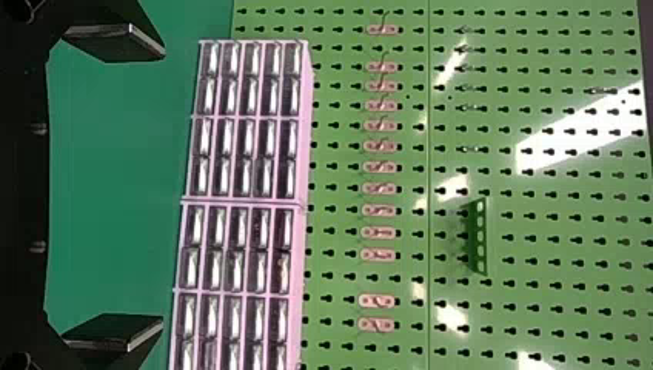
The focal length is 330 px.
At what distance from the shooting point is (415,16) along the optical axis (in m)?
0.823

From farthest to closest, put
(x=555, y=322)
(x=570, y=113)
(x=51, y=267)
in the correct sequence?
1. (x=570, y=113)
2. (x=555, y=322)
3. (x=51, y=267)

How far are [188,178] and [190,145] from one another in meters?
0.064

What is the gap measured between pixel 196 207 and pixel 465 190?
1.900 feet

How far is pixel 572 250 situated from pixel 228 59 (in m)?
0.833

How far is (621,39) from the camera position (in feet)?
2.576

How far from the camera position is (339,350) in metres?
0.715

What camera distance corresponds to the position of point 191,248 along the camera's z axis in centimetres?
60.5

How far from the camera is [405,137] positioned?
779mm

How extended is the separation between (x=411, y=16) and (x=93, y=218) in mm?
800

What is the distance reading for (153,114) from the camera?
52.7 cm

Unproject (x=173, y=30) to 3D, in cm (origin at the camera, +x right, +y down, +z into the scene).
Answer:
(-27.0, -27.6, 57.6)

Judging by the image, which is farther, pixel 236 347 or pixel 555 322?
pixel 555 322

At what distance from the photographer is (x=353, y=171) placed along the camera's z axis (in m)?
0.772

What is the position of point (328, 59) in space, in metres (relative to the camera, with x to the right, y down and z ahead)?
(0.002, -0.318, 0.819)

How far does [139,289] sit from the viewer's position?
504 mm

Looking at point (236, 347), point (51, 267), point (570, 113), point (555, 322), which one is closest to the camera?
point (51, 267)

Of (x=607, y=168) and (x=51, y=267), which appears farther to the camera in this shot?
(x=607, y=168)

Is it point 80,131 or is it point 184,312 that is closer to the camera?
point 80,131

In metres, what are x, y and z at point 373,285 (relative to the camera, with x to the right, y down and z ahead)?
(0.100, 0.215, 0.732)

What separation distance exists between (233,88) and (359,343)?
1.940ft

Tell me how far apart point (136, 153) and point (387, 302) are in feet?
1.845

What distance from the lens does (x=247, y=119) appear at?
2.120ft
